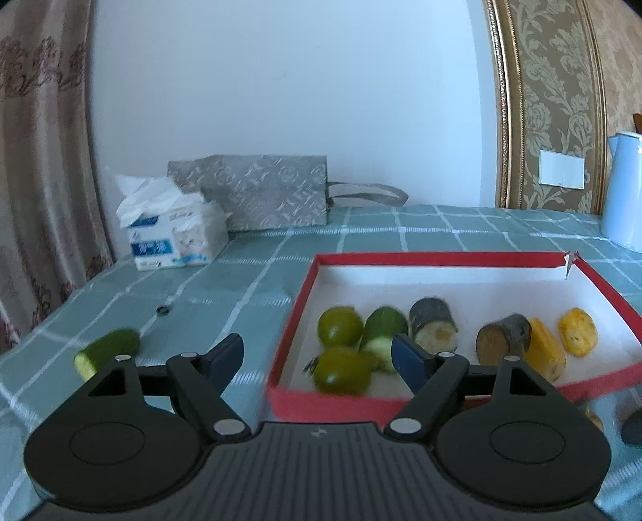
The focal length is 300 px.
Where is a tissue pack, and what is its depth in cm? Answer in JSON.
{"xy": [177, 235], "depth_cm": 37.2}
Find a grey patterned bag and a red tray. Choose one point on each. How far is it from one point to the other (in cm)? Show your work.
Grey patterned bag: pixel (257, 192), depth ≈ 48.0 cm
Red tray: pixel (441, 259), depth ≈ 30.0 cm
Gap across the image ≈ 25.8 cm
Depth gap = 48.0 − 30.0 = 18.0 cm
Distance = √(gap across the image² + depth gap²) = √(25.8² + 18.0²) = 31.5 cm
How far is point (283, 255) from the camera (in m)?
0.40
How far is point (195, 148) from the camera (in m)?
0.76
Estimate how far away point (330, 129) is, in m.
0.70
